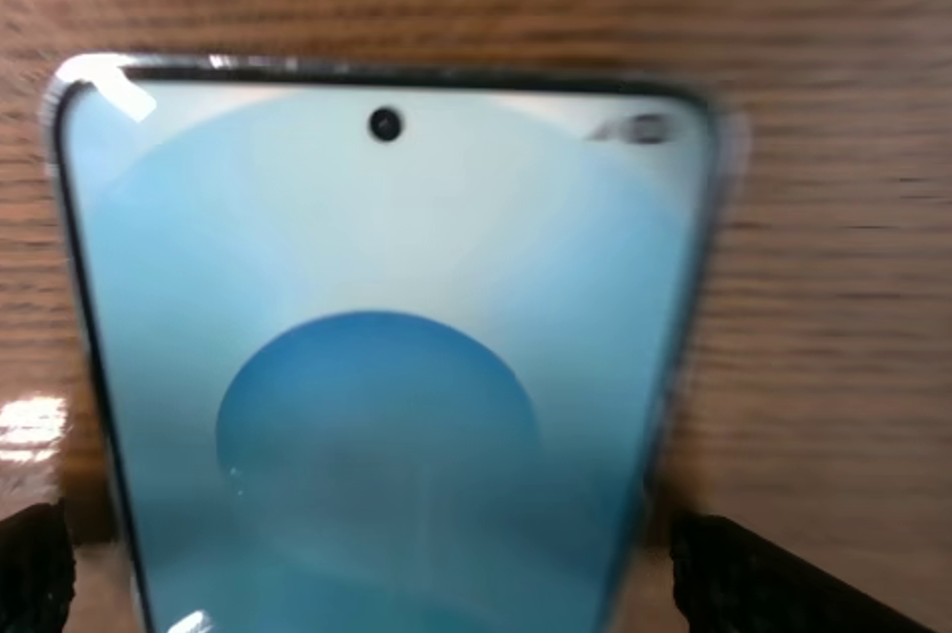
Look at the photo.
Input: To point my fingers straight at the phone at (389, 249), up or down in my image?
Output: Up
